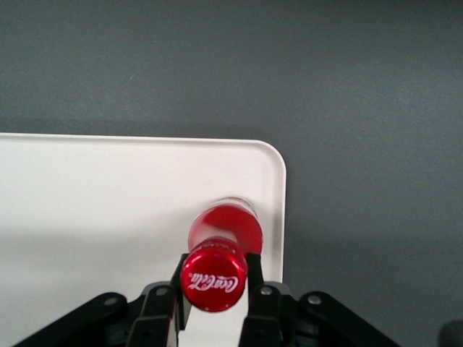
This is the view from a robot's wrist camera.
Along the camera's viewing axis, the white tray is 12.1 in out.
